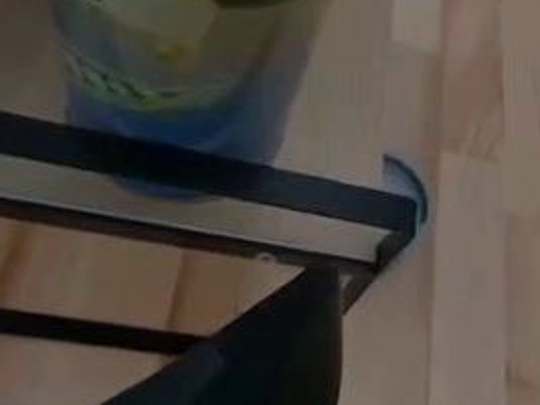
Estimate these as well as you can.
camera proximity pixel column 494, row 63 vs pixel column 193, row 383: Pixel column 193, row 383.
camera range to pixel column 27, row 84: 0.217 meters.
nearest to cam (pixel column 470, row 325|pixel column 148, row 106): Pixel column 148, row 106.
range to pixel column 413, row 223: 0.181 meters.
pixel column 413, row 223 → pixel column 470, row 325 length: 0.206 meters.
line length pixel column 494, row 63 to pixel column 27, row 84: 0.339 meters.
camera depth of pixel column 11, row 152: 0.172 meters.
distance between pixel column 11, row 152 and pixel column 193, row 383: 0.120 meters.
